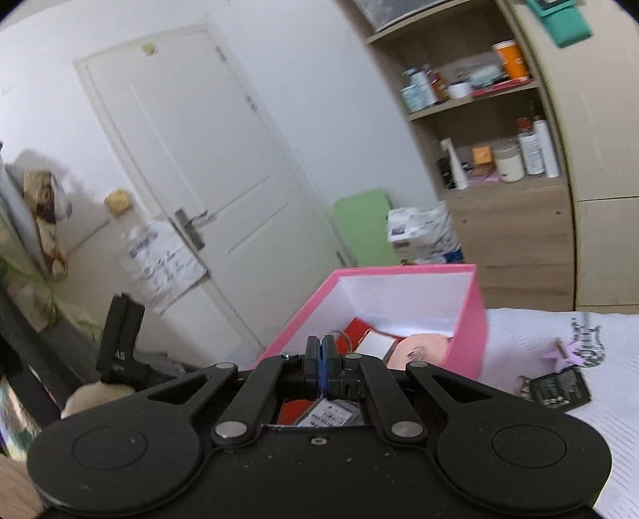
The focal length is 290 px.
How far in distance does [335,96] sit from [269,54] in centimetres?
46.4

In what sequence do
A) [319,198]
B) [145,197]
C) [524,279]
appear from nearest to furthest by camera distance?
[524,279] → [145,197] → [319,198]

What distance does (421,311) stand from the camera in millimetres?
372

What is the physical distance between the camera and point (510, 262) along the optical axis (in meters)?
0.945

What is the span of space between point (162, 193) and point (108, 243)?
327 millimetres

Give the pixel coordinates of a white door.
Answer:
(191, 167)

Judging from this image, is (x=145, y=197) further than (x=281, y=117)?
No

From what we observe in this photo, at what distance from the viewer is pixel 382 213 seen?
5.111 feet

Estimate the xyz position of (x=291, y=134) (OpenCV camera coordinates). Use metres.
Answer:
(-0.150, -0.822, 1.583)

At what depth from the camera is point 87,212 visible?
3.038ft

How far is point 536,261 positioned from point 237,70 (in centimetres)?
179.2

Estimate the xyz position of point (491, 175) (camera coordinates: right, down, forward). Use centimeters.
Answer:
(61.9, -36.1, 89.1)

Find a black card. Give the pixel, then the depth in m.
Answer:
(559,387), 0.205 m

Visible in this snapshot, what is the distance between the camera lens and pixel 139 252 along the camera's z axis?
1083 mm

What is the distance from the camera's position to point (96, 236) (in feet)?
3.153

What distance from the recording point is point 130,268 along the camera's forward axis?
105.7cm

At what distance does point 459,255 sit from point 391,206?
0.479 m

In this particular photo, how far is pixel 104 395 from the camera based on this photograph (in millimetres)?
204

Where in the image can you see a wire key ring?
(345,339)

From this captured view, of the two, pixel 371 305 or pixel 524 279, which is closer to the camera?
pixel 371 305
